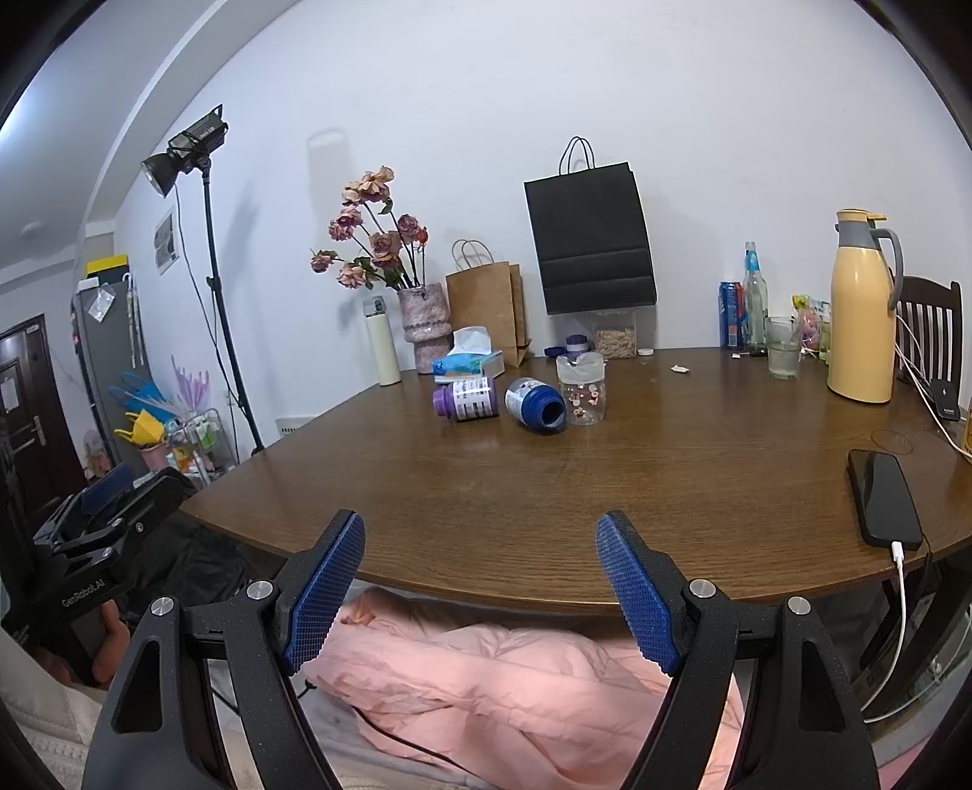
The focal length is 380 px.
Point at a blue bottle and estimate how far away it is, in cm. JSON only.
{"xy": [535, 404], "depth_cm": 48.6}
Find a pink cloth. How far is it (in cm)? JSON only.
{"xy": [516, 674], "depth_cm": 22.1}
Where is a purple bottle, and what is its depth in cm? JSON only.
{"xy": [464, 398], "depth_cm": 58.0}
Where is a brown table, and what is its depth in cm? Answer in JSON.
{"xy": [638, 485], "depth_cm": 34.7}
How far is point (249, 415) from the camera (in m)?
1.038
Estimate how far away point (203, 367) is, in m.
1.624
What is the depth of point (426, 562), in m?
0.298
